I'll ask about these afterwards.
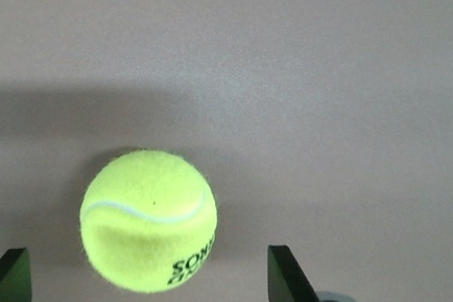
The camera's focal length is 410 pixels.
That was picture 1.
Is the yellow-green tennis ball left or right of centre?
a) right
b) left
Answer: b) left
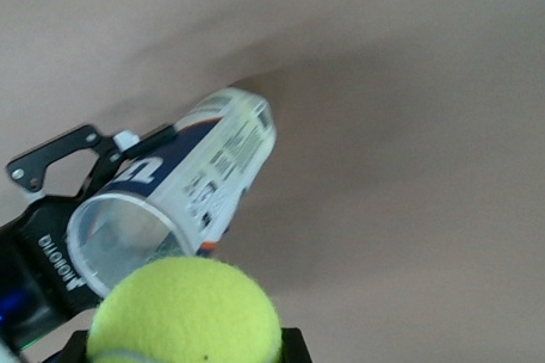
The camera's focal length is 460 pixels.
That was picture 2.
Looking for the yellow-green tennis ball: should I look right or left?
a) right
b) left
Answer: b) left
